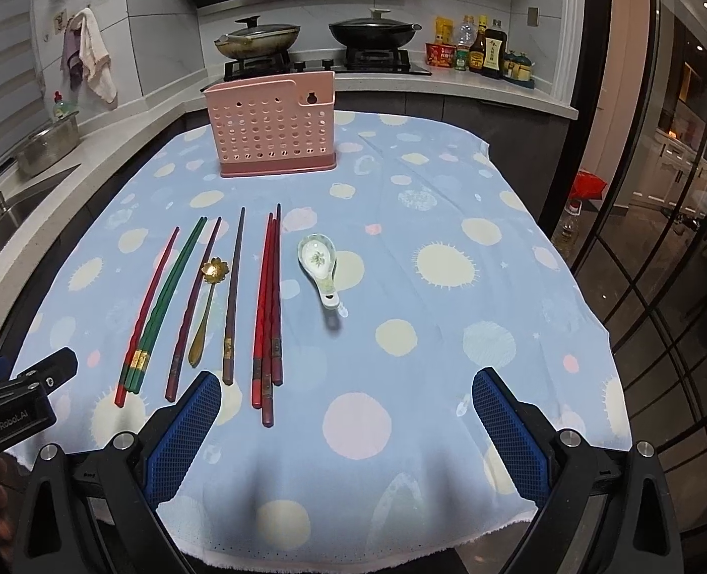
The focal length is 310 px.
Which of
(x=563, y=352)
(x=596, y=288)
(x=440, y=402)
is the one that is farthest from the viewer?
(x=596, y=288)

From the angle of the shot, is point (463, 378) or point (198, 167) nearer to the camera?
point (463, 378)

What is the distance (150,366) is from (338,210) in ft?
0.868

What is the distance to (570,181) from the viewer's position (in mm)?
997

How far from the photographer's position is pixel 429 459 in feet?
0.585

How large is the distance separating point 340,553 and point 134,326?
26.4 centimetres

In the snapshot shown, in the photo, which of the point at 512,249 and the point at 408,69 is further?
the point at 408,69

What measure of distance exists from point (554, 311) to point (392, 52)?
42.59 inches

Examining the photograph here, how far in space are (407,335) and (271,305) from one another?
11.7cm

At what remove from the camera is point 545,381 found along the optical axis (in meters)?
0.214

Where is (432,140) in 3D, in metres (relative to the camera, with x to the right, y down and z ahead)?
(0.152, -0.281, 0.540)

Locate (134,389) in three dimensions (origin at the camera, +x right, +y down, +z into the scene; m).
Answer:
(-0.181, 0.085, 0.202)

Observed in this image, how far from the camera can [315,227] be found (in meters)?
0.343

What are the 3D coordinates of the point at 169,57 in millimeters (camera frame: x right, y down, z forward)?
(-670, -846, 762)

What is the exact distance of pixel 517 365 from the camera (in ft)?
0.741

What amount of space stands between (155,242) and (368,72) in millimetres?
826

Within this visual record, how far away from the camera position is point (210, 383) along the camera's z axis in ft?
0.332

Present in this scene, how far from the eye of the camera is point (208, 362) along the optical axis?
0.227 meters

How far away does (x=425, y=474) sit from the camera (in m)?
0.172

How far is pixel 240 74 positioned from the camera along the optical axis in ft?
2.833

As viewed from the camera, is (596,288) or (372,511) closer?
(372,511)

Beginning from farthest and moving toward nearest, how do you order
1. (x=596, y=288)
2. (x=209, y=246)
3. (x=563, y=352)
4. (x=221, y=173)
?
(x=596, y=288), (x=221, y=173), (x=209, y=246), (x=563, y=352)

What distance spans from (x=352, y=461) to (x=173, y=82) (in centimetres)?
126.8
